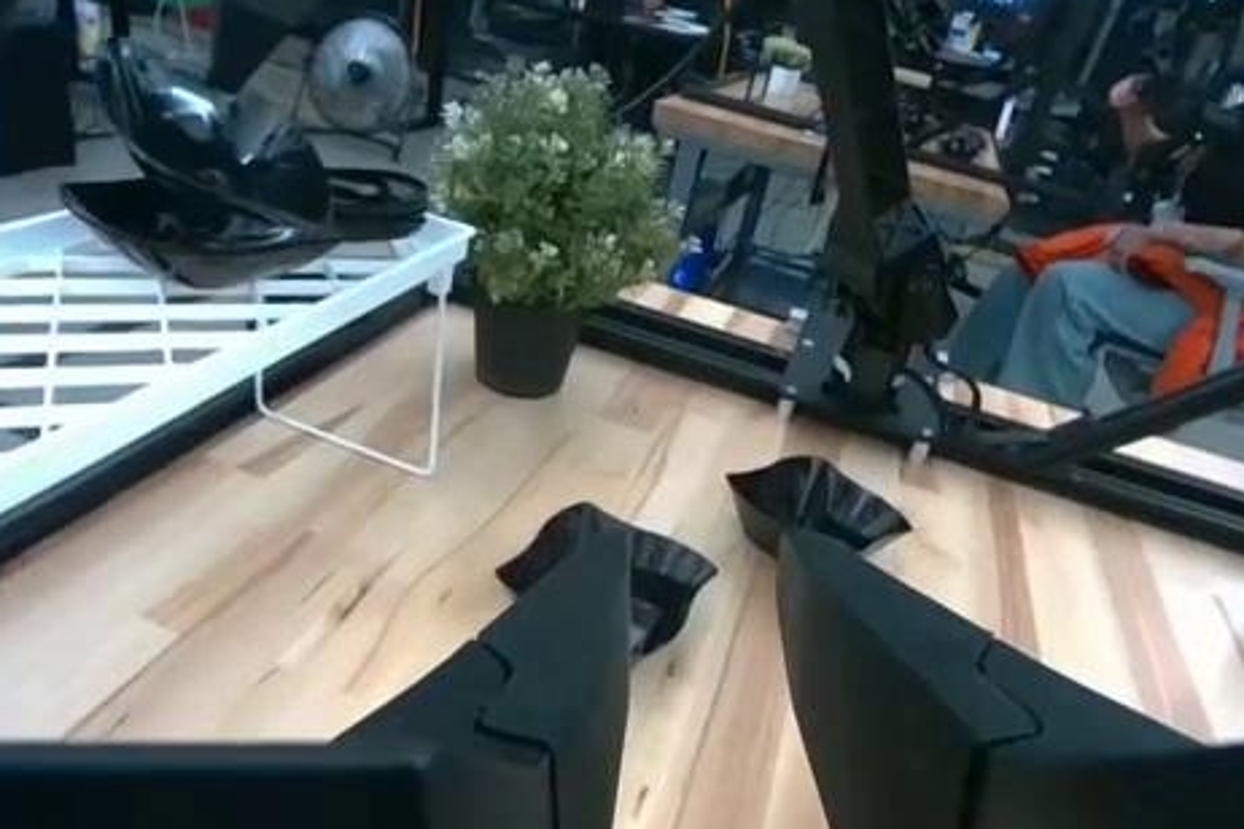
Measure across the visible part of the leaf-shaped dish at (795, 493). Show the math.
Real span ≈ 9.0 cm
Opposite edges: (736, 504), (889, 504)
Span in pixels = 889 - 736 = 153 px
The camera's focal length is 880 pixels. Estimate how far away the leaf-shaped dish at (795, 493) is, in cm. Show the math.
Distance = focal length · real span / span in pixels = 880 · 9.0 / 153 = 51.8 cm
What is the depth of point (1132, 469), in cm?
65.9
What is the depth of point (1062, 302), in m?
1.98
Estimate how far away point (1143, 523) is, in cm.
62.8
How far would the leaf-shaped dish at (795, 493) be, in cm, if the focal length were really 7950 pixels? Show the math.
Distance = focal length · real span / span in pixels = 7950 · 9.0 / 153 = 467.6 cm
